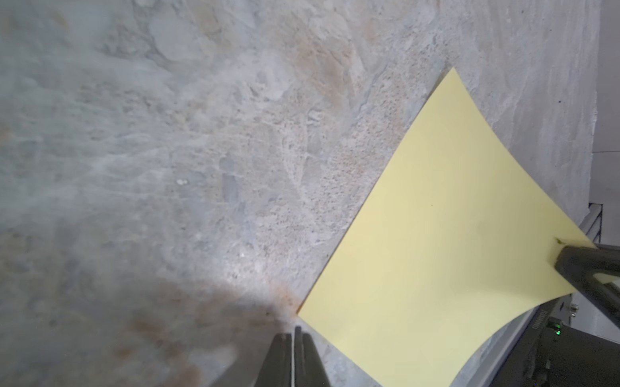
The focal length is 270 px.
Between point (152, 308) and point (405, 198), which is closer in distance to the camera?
point (152, 308)

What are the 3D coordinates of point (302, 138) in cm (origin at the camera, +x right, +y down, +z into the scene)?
(-0.3, -1.8, 9.4)

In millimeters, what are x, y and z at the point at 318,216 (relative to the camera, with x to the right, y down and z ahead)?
(3, 9, 103)

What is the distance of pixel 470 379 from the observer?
0.205m

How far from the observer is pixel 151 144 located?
0.067 metres

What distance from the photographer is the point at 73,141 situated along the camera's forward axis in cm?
5.7

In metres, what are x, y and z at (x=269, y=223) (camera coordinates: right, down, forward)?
(-0.014, 0.010, 0.091)

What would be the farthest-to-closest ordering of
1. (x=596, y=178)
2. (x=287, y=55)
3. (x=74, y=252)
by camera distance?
1. (x=596, y=178)
2. (x=287, y=55)
3. (x=74, y=252)

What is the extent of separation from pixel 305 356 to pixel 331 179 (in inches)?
2.24

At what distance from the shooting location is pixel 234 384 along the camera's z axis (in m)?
0.086

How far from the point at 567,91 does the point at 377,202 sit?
30.3cm

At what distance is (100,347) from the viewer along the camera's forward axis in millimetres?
64

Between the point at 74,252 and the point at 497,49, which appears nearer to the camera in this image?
the point at 74,252

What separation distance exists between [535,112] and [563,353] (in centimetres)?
21.1

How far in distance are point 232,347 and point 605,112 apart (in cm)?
53.9

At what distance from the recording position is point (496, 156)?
0.609ft

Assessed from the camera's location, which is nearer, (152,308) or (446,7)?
(152,308)

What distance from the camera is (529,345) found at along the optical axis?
250 mm

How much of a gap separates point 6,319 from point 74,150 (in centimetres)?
3.6

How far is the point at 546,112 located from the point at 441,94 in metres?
0.183

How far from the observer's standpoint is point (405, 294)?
0.141 metres

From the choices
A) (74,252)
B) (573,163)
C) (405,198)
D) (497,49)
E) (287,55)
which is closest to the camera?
(74,252)

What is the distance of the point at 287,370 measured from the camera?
0.075m
